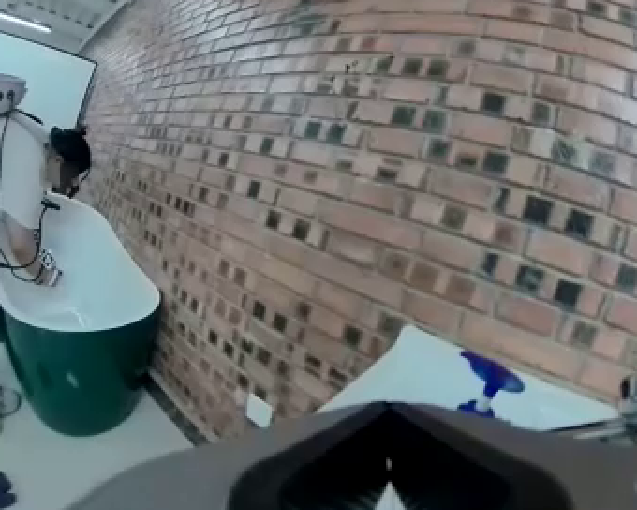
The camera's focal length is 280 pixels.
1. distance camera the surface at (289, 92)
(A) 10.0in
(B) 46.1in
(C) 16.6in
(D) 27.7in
D
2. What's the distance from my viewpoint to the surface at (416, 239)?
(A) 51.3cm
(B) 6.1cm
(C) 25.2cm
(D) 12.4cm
A
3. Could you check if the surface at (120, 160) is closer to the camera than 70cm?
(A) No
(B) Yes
A
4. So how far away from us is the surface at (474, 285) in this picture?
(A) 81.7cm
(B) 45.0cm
B
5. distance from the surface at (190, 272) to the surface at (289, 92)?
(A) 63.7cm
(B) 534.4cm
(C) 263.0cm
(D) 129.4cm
A
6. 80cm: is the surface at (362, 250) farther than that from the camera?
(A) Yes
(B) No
B
